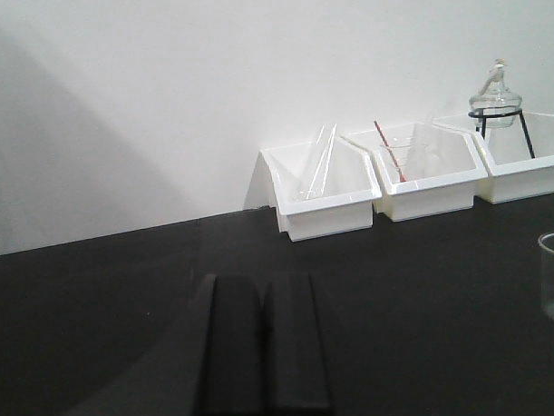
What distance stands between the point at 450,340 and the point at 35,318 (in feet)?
1.651

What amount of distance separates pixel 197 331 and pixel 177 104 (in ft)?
2.523

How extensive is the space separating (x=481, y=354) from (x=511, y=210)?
14.14 inches

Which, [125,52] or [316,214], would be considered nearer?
[316,214]

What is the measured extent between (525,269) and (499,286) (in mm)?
53

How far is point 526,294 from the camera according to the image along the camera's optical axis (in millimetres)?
481

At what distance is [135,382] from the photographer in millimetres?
74

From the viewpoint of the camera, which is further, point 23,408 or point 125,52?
point 125,52

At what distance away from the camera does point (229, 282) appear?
0.112 metres

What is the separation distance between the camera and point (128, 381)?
75 mm

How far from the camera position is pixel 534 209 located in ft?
2.231

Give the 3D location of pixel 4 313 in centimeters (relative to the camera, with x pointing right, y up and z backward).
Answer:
(-37.4, -14.5, -61.5)

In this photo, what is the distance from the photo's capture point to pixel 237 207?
88.4 centimetres

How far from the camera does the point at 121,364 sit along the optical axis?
46.7 centimetres

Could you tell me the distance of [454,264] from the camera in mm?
561

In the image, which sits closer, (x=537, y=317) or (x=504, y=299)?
(x=537, y=317)

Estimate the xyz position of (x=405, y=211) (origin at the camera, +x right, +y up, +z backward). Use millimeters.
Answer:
(199, -5, -704)
